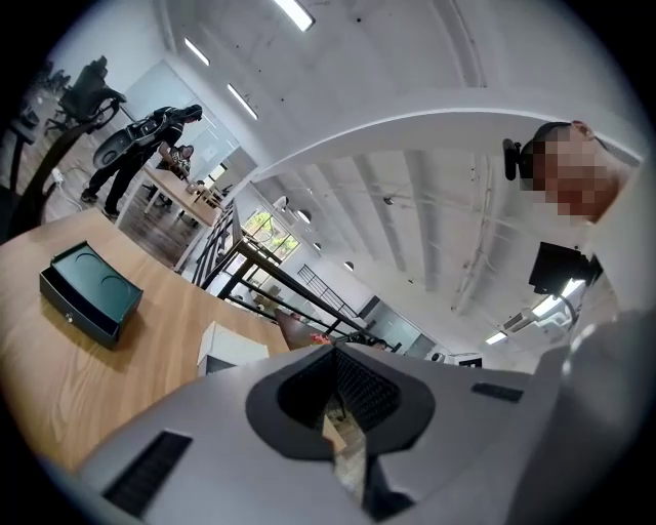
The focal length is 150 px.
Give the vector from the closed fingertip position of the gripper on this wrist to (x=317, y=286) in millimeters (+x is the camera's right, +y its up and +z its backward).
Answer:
(-602, -959, -6789)

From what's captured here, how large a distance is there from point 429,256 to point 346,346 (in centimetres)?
464.6

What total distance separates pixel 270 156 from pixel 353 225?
3.638 m

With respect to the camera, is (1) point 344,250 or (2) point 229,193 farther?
(1) point 344,250

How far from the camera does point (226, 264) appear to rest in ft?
3.091

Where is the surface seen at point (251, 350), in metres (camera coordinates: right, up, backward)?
(-0.298, -0.326, -0.505)

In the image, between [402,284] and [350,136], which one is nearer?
[350,136]

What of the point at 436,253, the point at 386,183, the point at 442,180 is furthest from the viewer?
the point at 436,253

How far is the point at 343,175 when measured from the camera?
12.807ft

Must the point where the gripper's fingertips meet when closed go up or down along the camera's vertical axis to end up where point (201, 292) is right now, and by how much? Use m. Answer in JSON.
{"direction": "down", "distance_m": 0.085}

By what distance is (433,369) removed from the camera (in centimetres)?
6.0

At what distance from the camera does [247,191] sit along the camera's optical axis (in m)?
5.689

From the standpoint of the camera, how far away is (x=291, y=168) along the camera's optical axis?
2.398m

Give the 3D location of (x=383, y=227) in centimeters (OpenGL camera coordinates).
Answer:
(157.3, 109.5, -435.4)

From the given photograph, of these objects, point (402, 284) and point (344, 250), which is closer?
point (402, 284)

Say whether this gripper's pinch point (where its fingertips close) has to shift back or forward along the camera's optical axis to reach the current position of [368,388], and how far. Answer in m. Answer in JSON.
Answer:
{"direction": "back", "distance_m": 0.042}

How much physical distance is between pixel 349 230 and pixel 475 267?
457.4 cm

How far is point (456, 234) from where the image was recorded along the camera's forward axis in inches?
99.38

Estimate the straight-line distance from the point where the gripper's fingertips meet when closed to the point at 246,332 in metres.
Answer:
0.761

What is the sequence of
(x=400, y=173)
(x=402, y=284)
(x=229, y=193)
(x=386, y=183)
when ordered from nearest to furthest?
(x=400, y=173) → (x=386, y=183) → (x=229, y=193) → (x=402, y=284)

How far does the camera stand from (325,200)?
18.066 feet

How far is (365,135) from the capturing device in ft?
3.065

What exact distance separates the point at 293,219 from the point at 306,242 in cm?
122.0

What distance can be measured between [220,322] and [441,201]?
3.403m

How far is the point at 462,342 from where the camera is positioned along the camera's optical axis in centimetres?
386.6

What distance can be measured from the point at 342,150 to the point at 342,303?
241.36 inches

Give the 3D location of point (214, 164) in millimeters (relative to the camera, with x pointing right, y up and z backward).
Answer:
(-3408, 2944, -3458)
